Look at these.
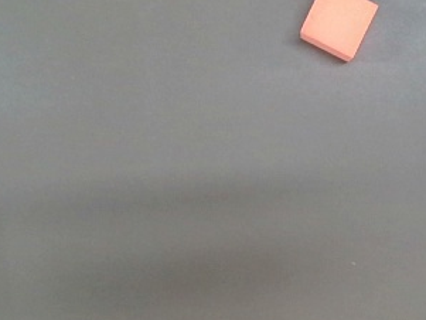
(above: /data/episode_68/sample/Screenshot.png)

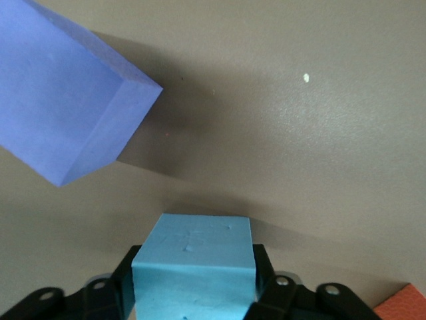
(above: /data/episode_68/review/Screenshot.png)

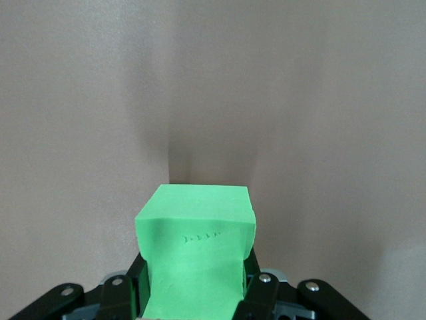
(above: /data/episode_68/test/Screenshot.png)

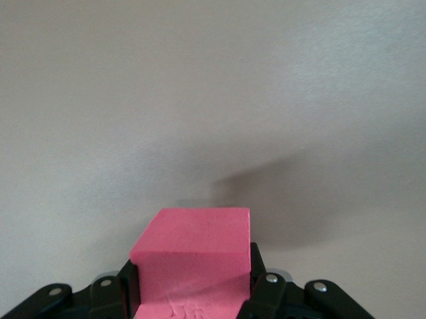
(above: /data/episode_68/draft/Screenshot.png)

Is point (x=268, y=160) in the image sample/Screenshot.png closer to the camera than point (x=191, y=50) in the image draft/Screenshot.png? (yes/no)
no

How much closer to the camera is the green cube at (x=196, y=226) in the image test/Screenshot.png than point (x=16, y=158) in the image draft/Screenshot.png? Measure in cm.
13.5 cm

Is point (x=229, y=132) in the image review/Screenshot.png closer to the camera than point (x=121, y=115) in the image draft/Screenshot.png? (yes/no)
yes

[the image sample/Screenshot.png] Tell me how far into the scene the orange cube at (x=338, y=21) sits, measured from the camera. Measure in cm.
55.9 cm

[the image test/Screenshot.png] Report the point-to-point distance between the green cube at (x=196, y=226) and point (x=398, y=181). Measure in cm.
21.0 cm

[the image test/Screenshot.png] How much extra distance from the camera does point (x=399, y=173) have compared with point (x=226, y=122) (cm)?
3.3 cm

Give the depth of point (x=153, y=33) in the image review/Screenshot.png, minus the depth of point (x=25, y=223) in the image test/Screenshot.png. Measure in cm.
-4.2 cm

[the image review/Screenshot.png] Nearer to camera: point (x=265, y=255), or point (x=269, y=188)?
point (x=265, y=255)

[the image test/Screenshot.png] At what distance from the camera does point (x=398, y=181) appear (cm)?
23.7 cm

